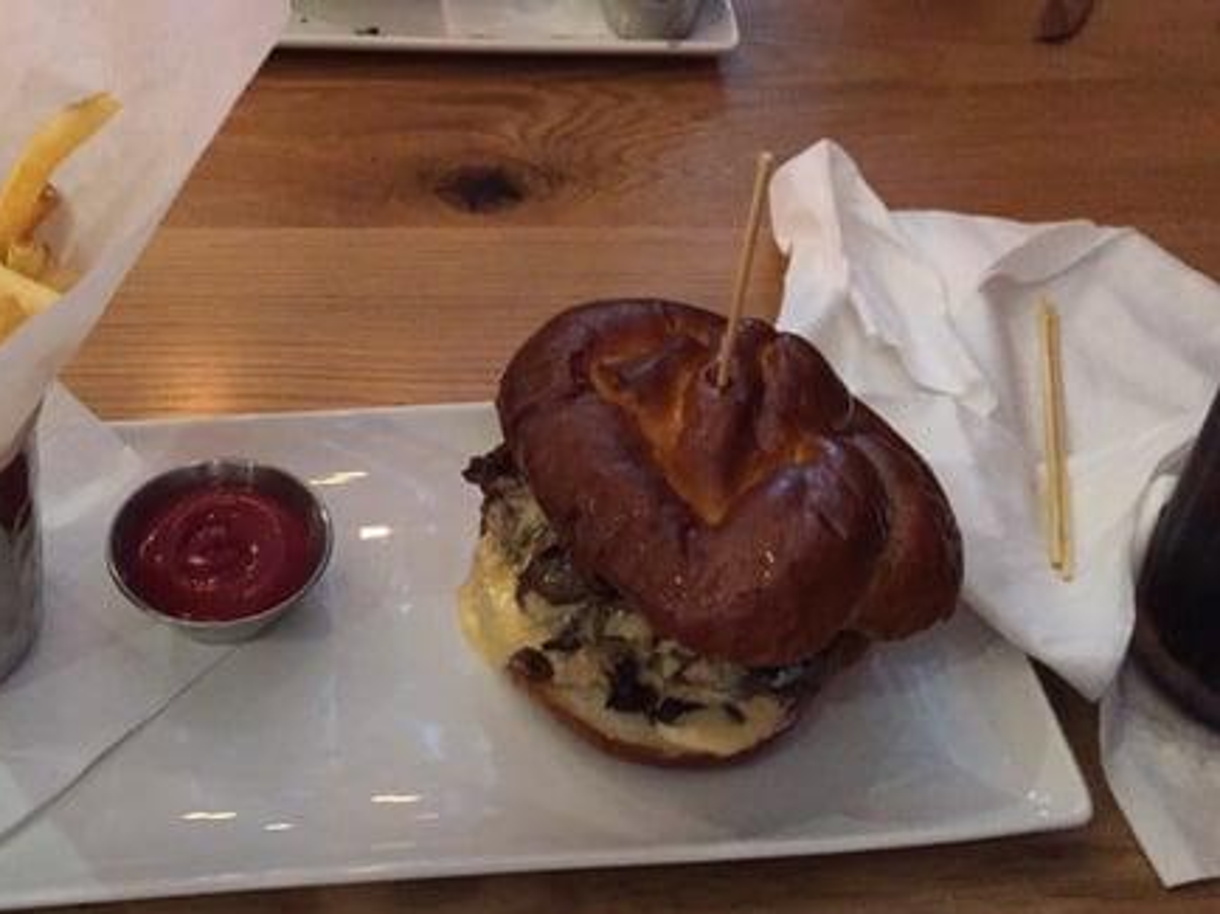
1. Does the pretzel bun sandwich measure less than 8 centimetres from side to side? True or false?
false
2. Based on this photo, what's the distance between the pretzel bun sandwich at pixel (695, 532) and the white rectangular plate at pixel (293, 743)?
11.5 centimetres
